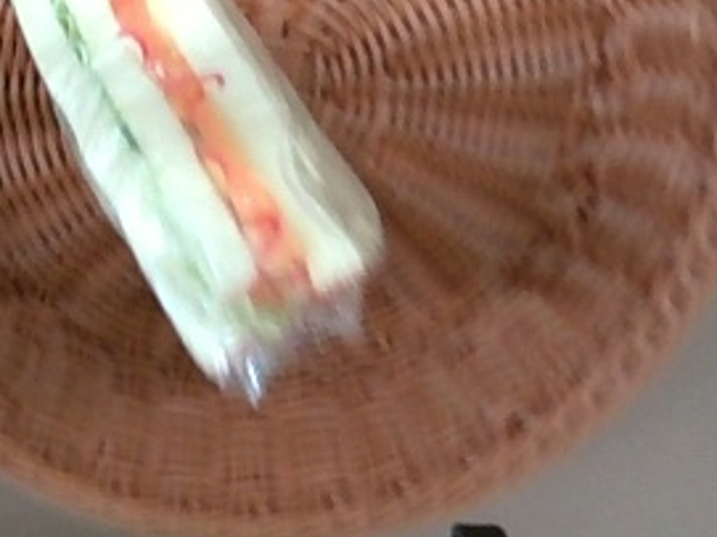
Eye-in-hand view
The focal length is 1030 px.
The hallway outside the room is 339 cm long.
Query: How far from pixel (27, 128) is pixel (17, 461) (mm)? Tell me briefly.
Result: About 109 mm apart.
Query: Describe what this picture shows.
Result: A plastic-wrapped sandwich with red and green filling lies in a round brown wicker basket on a pale grey surface.
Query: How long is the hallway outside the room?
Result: The hallway is 339 cm long.
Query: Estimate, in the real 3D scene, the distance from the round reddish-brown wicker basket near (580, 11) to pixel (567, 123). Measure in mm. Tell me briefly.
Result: ~36 mm
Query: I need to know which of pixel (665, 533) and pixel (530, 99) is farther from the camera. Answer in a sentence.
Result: Pixel (665, 533) is further away.
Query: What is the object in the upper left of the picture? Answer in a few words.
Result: A wrapped sandwich
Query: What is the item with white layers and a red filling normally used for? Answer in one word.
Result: Eating
